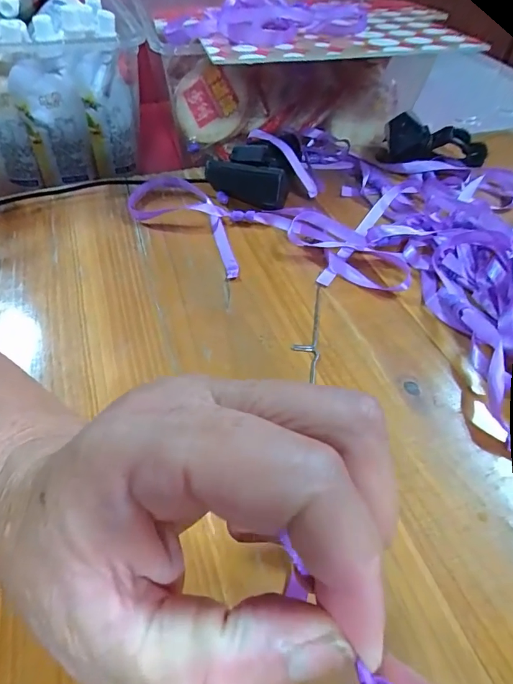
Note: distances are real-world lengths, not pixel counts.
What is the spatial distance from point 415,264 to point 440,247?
0.021 m

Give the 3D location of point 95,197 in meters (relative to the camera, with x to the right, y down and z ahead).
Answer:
(-0.144, -0.129, 0.367)

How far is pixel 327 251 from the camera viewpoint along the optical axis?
311 millimetres

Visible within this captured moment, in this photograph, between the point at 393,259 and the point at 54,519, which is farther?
the point at 393,259

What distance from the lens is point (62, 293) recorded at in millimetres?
287

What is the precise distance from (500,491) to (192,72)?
0.448m

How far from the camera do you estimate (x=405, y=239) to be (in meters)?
0.332

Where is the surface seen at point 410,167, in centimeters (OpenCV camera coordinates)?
(15.0, -16.9, 40.0)

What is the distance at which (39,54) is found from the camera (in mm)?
370

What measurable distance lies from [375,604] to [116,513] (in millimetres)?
55

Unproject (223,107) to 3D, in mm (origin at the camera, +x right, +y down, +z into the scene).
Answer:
(-33, -240, 420)

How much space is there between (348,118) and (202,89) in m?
0.164

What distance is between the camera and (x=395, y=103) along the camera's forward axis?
46.2cm

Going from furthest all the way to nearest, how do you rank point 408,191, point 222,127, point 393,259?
point 222,127
point 408,191
point 393,259

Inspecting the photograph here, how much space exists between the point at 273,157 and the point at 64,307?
0.661 feet

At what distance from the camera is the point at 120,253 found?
12.40 inches

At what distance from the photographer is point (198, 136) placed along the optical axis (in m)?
0.436

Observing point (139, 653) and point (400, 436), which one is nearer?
point (139, 653)

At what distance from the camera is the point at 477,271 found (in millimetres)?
288

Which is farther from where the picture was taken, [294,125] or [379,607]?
[294,125]

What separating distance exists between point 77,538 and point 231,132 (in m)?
0.431

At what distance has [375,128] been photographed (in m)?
0.477

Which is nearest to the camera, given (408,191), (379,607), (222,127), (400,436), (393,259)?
(379,607)
